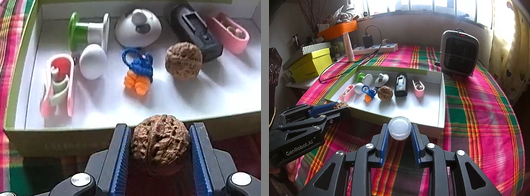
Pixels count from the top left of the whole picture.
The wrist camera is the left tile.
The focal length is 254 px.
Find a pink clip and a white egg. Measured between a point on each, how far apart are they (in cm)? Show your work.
Pink clip: pixel (229, 33), depth ≈ 23.5 cm
White egg: pixel (92, 61), depth ≈ 18.0 cm
Offset in the image plane ≈ 11.9 cm
Depth offset = 23.5 - 18.0 = 5.5 cm
Total distance = √(offset in the image plane² + depth offset²) = √(11.9² + 5.5²) = 13.1 cm
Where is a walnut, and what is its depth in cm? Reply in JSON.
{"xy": [160, 143], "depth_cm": 10.7}
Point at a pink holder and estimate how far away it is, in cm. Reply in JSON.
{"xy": [58, 90], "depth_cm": 16.9}
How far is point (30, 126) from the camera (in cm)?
15.6
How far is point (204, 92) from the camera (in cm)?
20.2
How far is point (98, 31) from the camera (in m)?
0.195
